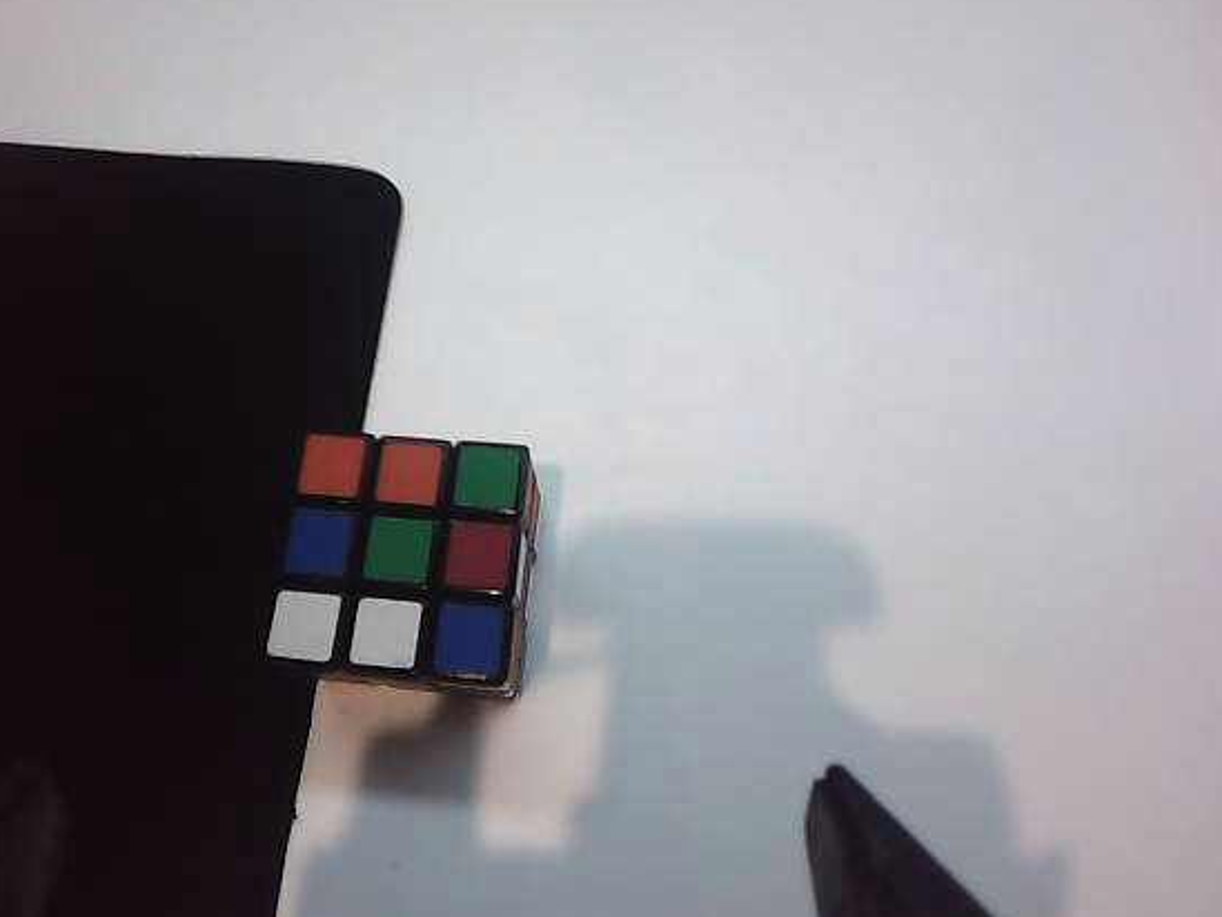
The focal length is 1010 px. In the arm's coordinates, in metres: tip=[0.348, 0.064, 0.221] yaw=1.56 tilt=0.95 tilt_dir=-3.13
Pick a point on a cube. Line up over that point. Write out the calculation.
Cube: at (410, 544)
Spot straight below the gripper: (520, 827)
Gap right in the image ≈ -0.026 m
Gap up in the image ≈ 0.059 m
Image right, in the arm's axes = (cos(yaw), sin(yaw)) = (cos(1.56), sin(1.56)) = (0.011, 1.000)
Image up, in the arm's axes = (-sin(yaw), cos(yaw)) = (-1.000, 0.011)
Move = gap right · image right + gap up · image up = -0.026 · (0.011, 1.000) + 0.059 · (-1.000, 0.011) = (-0.059, -0.025) m
Target = tip + move = (0.348, 0.064) + (-0.059, -0.025) = (0.289, 0.039) m
Length of the move = √((-0.059)² + (-0.025)²) = 0.064 m
Lined up before the move (within 0.02 m)? 0.064 ≥ 0.02, so no
